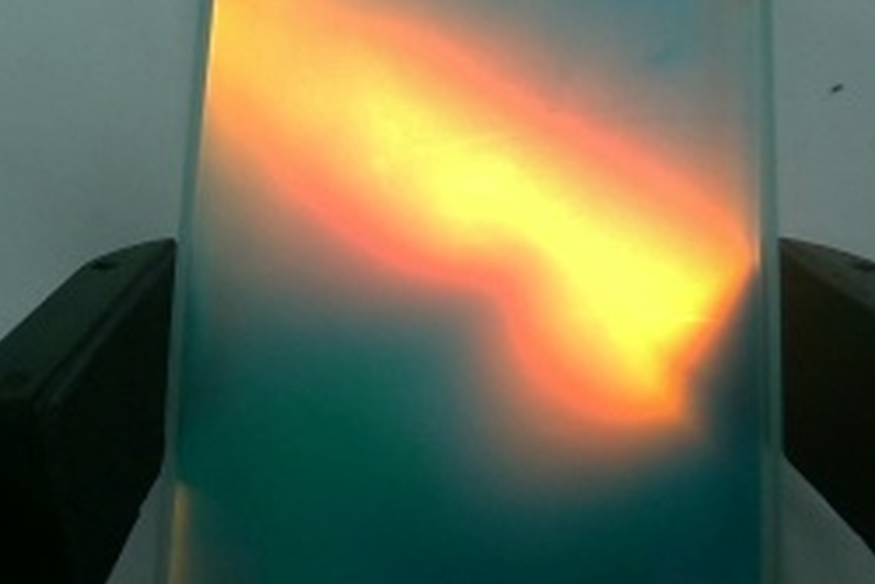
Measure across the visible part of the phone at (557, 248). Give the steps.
Physical size ≈ 6.7 cm
Endpoints: (180, 248), (775, 248)
Apparent size = 775 - 180 = 595 px
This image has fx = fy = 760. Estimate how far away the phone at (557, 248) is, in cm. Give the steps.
Distance from the camera = focal length · physical size / apparent size = 760 · 6.7 / 595 = 8.6 cm
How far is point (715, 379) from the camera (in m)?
0.081
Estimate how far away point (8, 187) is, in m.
0.109
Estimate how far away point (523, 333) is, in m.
0.083
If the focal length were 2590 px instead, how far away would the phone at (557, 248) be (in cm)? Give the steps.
Distance from the camera = focal length · physical size / apparent size = 2590 · 6.7 / 595 = 29.2 cm
